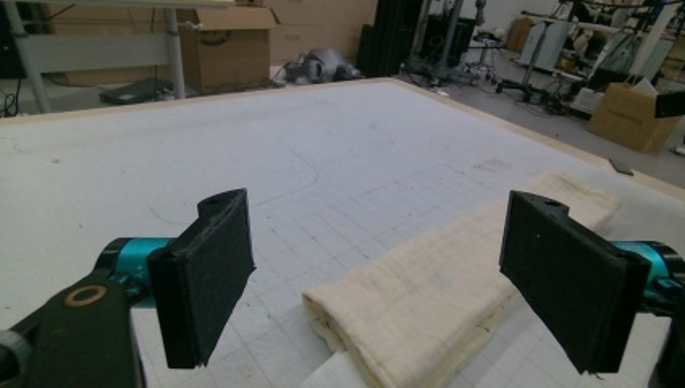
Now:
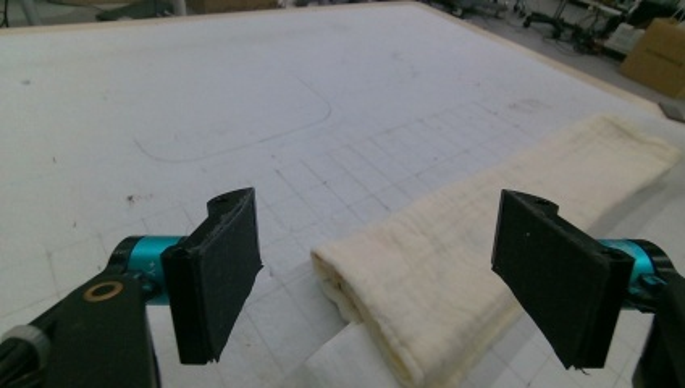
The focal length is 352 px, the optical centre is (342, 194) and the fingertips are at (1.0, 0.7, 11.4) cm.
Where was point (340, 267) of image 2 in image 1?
[326, 305]
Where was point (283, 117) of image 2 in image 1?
[277, 183]
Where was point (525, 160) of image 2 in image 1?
[486, 213]
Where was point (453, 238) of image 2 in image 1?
[423, 280]
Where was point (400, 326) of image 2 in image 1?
[377, 350]
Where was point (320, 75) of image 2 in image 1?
[308, 145]
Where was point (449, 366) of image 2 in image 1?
[419, 383]
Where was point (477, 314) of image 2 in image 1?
[442, 340]
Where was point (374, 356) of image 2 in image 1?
[356, 377]
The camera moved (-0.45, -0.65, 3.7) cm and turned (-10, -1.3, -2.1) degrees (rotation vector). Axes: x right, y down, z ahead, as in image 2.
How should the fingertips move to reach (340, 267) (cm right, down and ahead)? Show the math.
Match in image 1: (326, 305)
Lens distortion: small
Corrected for the turn = (326, 305) rotated by (10, 1.3, 2.1) degrees = (332, 240)
Parallax in y = 240 − 267 = -27 px
Pixels from centre = 240 − 194 = 46 px
Depth = (focal length × move down − pixels from centre × move ahead) ÷ parallax = (352 × (-0.65) − 46 × 3.7) ÷ (-27) = (-228.8 − 170.2) ÷ (-27) = -399 ÷ (-27) = 14.8 cm
Right of the camera = (x − centre x) × depth ÷ focal length = (340 − 342) × 14.8 ÷ 352 = -0.1 cm
Down from the camera = (y − centre y) × depth ÷ focal length = (267 − 194) × 14.8 ÷ 352 = 3.1 cm
Offset = (right, down, depth) − fingertips = (-0.1, 3.1, 14.8) − (1.0, 0.7, 11.4) = (-1.1, 2.4, 3.4) cm
Between the fingers? no
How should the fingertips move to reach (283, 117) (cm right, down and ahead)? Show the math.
Match in image 1: (277, 183)
Lens distortion: small
Corrected for the turn = (277, 183) rotated by (10, 1.3, 2.1) degrees = (286, 118)
Parallax in x = 286 − 283 = 3 px, too small to triangulate
Estimated depth ≈ 26.7 cm
Right of the camera = (x − centre x) × depth ÷ focal length = (283 − 342) × 26.7 ÷ 352 = -4.5 cm
Down from the camera = (y − centre y) × depth ÷ focal length = (117 − 194) × 26.7 ÷ 352 = -5.8 cm
Offset = (right, down, depth) − fingertips = (-4.5, -5.8, 26.7) − (1.0, 0.7, 11.4) = (-5.5, -6.5, 15.3) cm
Between the fingers? no
